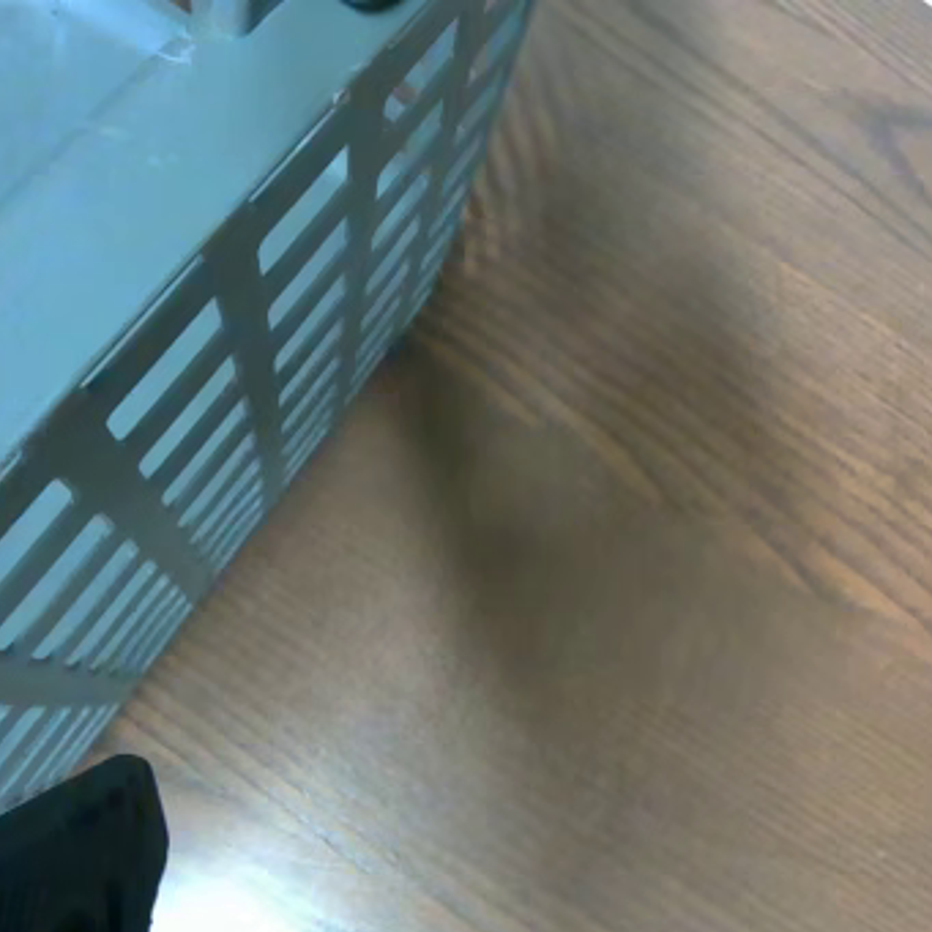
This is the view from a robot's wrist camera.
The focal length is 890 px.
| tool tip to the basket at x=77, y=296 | 0.09 metres. |
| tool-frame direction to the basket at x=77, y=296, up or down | Up. |
